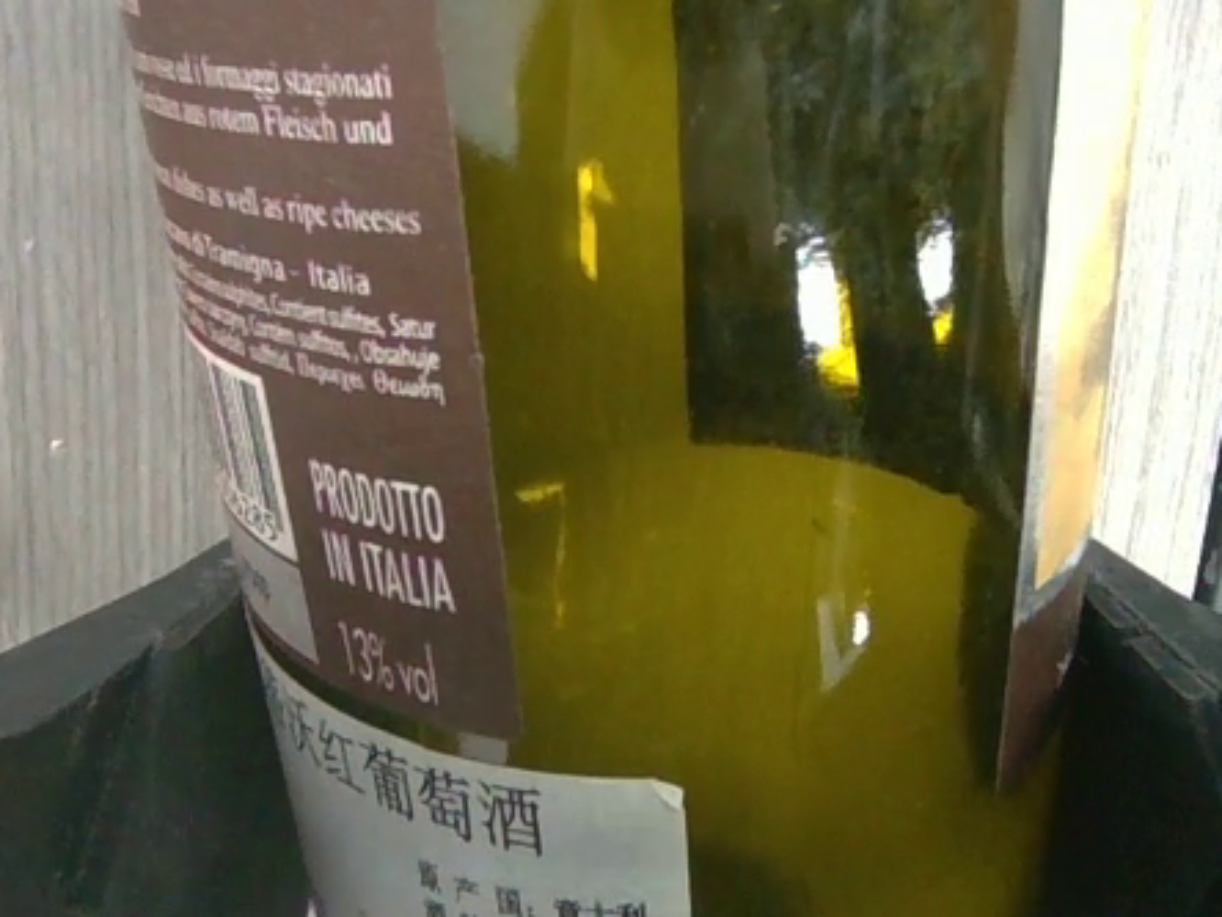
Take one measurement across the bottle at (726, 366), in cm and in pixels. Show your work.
Real size ≈ 5.4 cm
Endpoints: (205, 366), (1036, 366)
Apparent size = 1036 - 205 = 831 px
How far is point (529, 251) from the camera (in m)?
0.065
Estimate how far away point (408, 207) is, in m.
0.065
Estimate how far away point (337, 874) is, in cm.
9.3
